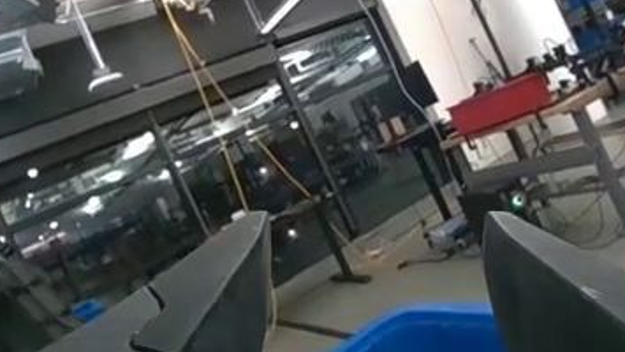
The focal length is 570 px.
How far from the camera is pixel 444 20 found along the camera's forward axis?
5.19 metres

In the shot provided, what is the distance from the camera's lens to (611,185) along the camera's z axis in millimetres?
3224

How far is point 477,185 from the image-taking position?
3.87m

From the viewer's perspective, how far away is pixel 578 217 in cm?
380.3

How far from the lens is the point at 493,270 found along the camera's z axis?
10.0cm

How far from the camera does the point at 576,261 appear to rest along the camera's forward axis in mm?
81

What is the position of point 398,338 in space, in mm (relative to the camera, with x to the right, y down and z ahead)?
(91, 170, 613)

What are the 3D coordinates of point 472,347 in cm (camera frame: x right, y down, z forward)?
(15.0, 15.9, 54.1)

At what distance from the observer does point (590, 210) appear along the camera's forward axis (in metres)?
3.81

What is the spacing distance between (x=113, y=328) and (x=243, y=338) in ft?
0.08

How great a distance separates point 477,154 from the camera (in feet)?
13.26

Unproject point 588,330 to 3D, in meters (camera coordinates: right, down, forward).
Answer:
(0.034, 0.019, 0.071)

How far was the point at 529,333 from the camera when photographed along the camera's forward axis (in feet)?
0.29

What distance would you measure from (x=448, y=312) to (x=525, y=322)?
1.612 ft
